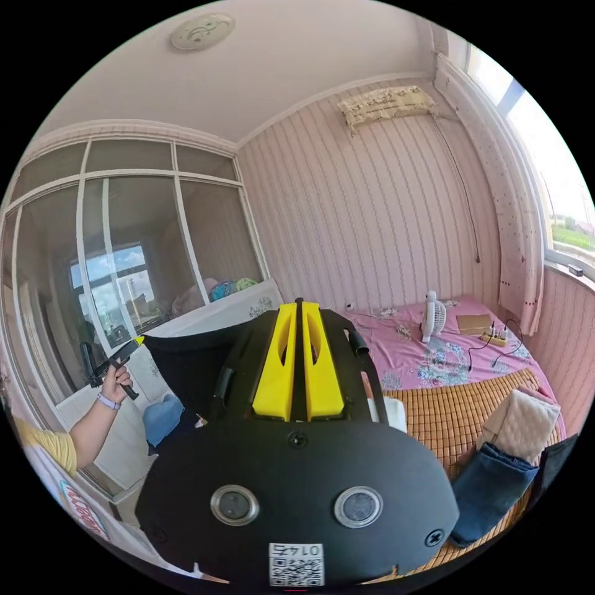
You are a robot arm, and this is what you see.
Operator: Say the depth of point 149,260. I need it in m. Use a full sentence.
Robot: Along the camera's viewing axis, point 149,260 is 1.052 meters out.
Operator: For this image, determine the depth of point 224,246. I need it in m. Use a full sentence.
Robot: Point 224,246 sits 1.702 meters from the camera.
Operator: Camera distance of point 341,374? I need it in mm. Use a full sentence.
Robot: The distance between the lens and point 341,374 is 69 millimeters.
